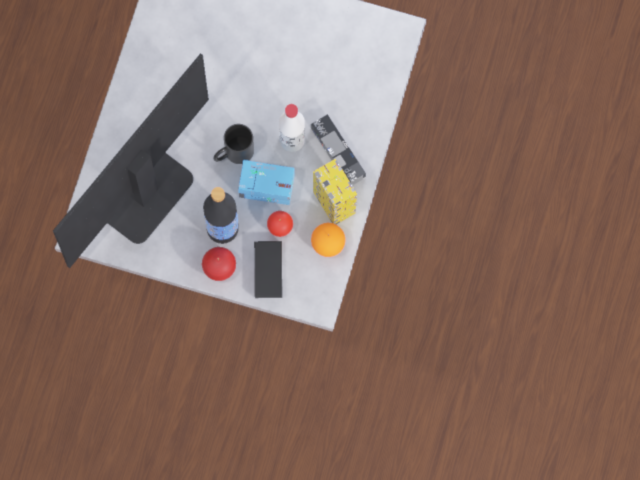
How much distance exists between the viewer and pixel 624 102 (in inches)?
257.75

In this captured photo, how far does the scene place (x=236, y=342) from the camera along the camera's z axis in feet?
20.88

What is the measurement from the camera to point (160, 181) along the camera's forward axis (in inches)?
216.90

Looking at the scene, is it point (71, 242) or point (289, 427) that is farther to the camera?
point (289, 427)

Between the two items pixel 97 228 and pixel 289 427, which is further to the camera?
pixel 289 427

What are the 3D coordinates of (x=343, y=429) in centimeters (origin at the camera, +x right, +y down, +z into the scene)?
(6.4, 51.5, 630.4)

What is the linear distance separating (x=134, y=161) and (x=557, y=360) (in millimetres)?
1627

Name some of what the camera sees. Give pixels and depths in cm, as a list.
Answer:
- box [266,182]: 544.4 cm

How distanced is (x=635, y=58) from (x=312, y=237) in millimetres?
1553

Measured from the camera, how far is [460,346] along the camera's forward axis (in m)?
6.37

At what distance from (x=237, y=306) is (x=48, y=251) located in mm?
547

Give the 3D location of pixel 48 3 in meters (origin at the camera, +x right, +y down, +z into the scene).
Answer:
(-0.773, -0.674, 6.613)

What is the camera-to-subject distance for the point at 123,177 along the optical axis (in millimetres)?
5269

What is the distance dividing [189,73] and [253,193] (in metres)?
0.40

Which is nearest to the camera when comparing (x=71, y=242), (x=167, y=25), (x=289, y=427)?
(x=71, y=242)

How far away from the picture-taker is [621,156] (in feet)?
21.35

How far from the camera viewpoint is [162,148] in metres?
5.41

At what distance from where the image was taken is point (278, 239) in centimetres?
548.5
